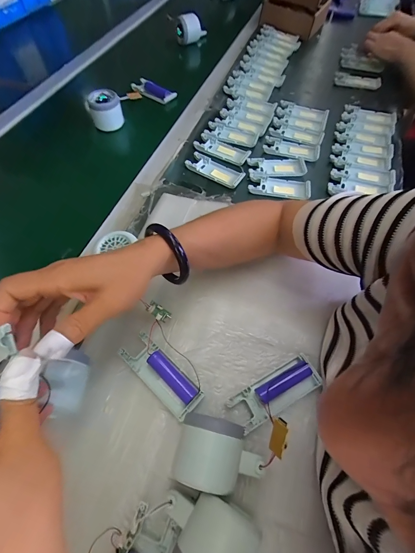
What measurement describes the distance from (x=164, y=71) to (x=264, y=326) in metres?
0.887

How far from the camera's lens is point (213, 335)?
0.338m

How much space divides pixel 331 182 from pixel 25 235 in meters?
0.986

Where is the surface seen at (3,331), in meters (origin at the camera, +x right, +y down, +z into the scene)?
(-0.142, 0.038, 0.191)

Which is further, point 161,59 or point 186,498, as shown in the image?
point 161,59

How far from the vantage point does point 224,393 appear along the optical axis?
305 millimetres

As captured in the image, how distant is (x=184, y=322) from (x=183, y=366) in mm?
51

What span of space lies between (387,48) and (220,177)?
1.701 feet

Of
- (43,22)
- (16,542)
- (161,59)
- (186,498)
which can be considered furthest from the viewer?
(43,22)

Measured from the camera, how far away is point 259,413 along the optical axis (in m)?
0.293

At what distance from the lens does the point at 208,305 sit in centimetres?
34.8

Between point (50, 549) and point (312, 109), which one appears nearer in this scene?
point (50, 549)

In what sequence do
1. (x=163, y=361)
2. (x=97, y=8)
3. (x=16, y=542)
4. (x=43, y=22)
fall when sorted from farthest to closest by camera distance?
(x=97, y=8) > (x=43, y=22) > (x=163, y=361) > (x=16, y=542)

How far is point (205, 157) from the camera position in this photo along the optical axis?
50.6cm

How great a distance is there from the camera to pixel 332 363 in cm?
29.5

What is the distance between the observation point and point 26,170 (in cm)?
83.6

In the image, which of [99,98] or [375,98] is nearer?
[99,98]

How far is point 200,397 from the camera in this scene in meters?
0.294

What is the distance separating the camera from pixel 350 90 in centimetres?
63.7

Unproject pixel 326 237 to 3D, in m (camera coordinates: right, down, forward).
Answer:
(0.123, -0.040, 0.283)

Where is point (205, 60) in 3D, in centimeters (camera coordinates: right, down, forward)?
(-0.6, -64.0, 81.5)

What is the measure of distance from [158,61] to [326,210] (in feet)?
2.730

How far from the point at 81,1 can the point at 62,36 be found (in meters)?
0.240
